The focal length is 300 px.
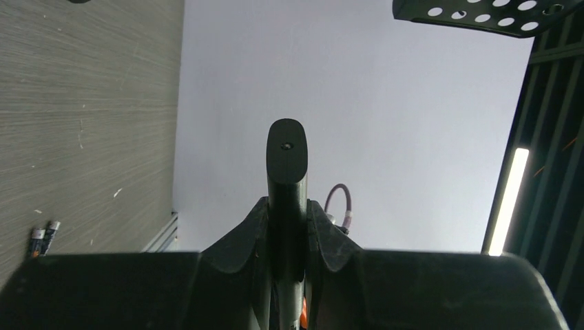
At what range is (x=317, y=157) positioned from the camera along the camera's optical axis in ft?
2.687

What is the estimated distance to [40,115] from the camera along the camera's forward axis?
0.305 metres

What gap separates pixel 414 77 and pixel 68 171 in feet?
2.561

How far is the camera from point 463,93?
31.90 inches

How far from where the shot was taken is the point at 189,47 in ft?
2.398

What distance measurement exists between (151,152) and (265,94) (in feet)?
1.049

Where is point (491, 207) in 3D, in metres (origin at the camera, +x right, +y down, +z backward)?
(0.599, 0.125, -0.886)

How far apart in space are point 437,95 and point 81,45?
795 mm

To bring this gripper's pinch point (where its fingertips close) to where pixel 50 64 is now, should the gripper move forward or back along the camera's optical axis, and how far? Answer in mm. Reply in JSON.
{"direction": "forward", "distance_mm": 161}

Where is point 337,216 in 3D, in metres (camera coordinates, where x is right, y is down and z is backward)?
(0.131, 0.147, -0.854)

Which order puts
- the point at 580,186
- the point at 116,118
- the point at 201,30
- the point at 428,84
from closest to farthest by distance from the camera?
1. the point at 116,118
2. the point at 201,30
3. the point at 428,84
4. the point at 580,186

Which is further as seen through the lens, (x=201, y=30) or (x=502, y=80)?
(x=502, y=80)

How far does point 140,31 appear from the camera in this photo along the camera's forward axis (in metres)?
0.496

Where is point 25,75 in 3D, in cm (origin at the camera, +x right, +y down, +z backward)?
(-25.6, -8.7, -28.3)

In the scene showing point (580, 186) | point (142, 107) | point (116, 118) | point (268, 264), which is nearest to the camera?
point (268, 264)

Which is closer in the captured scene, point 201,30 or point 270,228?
point 270,228

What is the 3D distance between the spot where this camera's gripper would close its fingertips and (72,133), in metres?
0.342

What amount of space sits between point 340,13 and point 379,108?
0.265 metres

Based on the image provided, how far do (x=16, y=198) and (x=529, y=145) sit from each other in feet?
8.664

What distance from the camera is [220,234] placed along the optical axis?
33.09 inches

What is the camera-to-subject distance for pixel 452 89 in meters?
0.806

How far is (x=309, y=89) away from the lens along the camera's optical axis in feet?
2.564

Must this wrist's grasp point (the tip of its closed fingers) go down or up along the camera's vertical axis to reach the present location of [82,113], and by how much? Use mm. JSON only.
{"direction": "up", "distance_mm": 85}

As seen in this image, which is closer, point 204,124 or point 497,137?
point 204,124

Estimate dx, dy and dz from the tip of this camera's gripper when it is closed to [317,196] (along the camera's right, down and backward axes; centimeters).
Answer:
(7.6, 6.8, -69.2)

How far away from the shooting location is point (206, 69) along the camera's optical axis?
74.7 centimetres

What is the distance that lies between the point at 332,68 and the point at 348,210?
1.277ft
